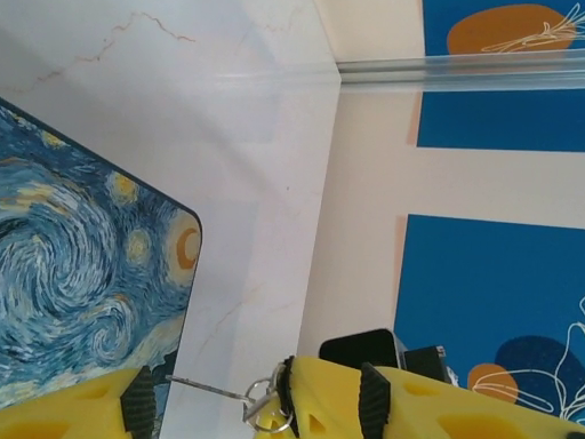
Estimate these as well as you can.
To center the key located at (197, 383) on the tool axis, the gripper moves 5 centimeters left and 22 centimeters down.
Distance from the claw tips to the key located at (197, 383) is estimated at 31 centimeters.
